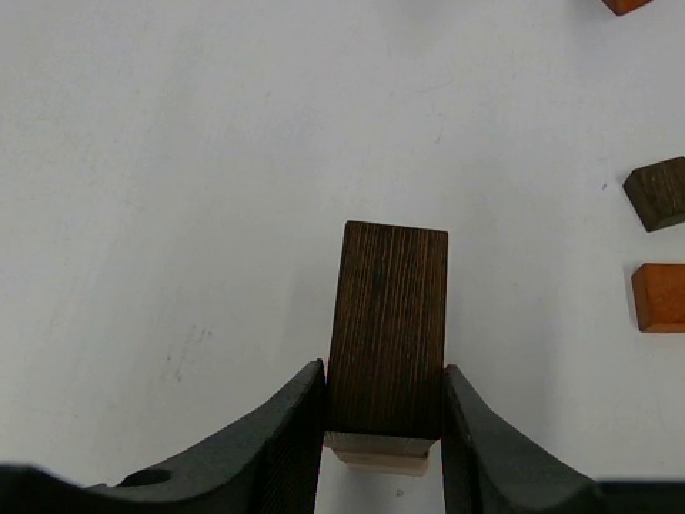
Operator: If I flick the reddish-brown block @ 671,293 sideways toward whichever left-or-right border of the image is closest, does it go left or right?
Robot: Right.
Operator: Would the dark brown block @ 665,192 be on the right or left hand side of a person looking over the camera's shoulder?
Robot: Right.
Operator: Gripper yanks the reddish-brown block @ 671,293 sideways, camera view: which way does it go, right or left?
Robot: Left.
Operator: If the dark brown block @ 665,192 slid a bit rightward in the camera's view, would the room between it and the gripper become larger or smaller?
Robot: Larger.
